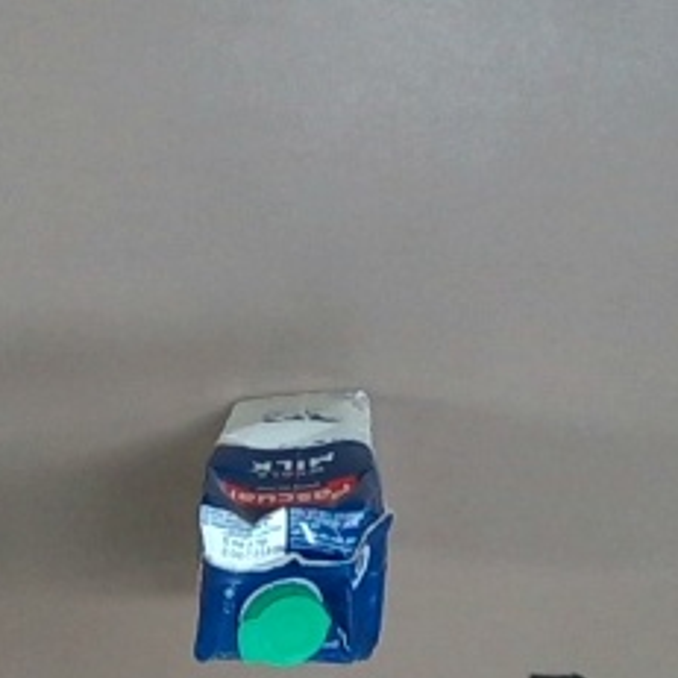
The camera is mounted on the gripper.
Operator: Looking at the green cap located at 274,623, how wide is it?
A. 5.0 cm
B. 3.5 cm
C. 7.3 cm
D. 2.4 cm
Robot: B. 3.5 cm
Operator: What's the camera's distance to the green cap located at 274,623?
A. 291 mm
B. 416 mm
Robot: B. 416 mm
